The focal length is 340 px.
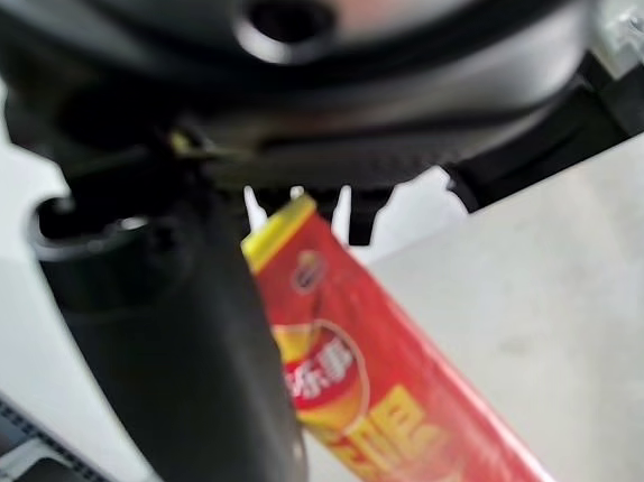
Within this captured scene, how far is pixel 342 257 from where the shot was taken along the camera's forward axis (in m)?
0.116

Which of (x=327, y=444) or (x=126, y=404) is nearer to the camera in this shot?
(x=126, y=404)

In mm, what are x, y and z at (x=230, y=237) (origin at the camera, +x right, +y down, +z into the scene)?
(-18, -1, 65)

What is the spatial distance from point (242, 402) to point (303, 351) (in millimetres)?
53

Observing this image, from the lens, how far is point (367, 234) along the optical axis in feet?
0.479

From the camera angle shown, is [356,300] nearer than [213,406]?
No

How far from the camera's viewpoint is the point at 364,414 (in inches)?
4.52

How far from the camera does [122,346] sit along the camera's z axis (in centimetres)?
5.4

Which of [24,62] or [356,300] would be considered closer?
[24,62]

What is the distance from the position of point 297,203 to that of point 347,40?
73mm

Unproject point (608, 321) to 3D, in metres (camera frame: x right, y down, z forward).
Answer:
(0.201, 0.057, 0.239)

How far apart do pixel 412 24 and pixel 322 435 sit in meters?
0.122

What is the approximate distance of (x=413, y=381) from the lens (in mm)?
115

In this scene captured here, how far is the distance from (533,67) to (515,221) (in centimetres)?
43.1

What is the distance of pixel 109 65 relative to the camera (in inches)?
1.76

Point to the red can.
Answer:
(404, 398)

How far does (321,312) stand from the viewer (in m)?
0.112

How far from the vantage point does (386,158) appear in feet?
0.203
